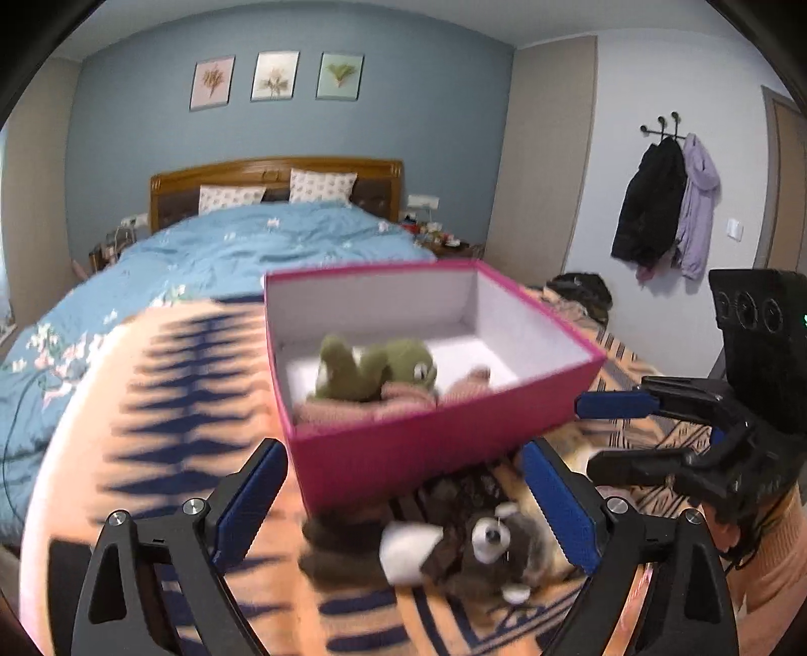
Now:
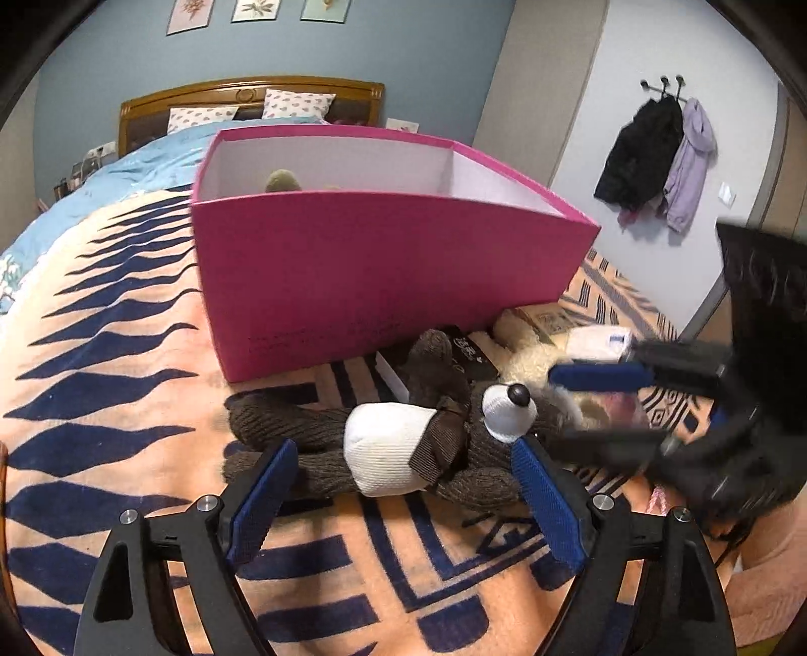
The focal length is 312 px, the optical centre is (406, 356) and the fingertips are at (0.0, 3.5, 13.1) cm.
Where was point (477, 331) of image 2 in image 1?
[501, 465]
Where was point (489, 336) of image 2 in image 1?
[510, 469]
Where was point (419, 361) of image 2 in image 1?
[435, 503]
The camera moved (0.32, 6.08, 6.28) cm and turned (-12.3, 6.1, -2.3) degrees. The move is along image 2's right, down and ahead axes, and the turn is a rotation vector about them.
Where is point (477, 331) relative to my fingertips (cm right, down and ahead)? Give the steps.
In image 1: (501, 465)
Lens distortion: too large to triangulate
Estimated depth ≈ 22.3 cm
Right of the camera ≈ 5.2 cm
Down from the camera ≈ -1.9 cm
Offset = (right, down, depth) - fingertips = (5.2, -1.9, 22.3) - (0.0, 3.5, 13.1) = (5.2, -5.4, 9.2) cm
Would the fingertips close on that exact spot? no
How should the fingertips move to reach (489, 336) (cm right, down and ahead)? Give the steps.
In image 1: (510, 469)
Lens distortion: too large to triangulate
Estimated depth ≈ 21.9 cm
Right of the camera ≈ 6.0 cm
Down from the camera ≈ -1.5 cm
Offset = (right, down, depth) - fingertips = (6.0, -1.5, 21.9) - (0.0, 3.5, 13.1) = (6.0, -5.0, 8.8) cm
Would the fingertips close on that exact spot? no
